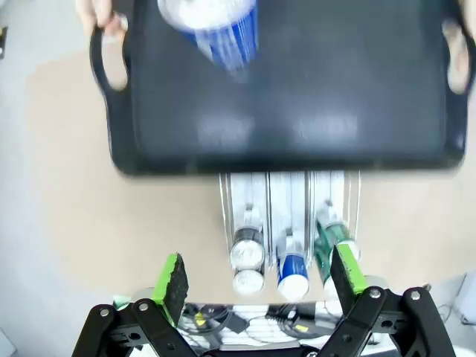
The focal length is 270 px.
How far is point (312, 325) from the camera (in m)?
0.70
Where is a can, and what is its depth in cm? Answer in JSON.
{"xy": [293, 279], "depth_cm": 38.9}
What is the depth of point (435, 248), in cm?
50.2
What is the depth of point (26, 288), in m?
1.70
